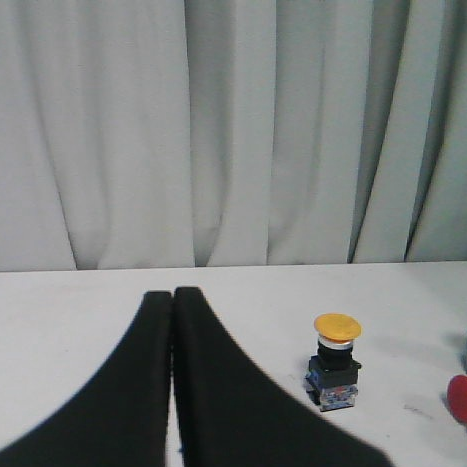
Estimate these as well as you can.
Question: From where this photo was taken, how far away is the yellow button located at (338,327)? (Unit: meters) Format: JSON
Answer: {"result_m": 0.419}

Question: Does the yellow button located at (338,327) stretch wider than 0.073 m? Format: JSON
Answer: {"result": false}

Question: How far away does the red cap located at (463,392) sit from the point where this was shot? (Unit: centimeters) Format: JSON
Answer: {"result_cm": 41.2}

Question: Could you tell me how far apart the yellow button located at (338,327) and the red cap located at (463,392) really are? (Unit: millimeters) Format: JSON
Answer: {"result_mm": 115}

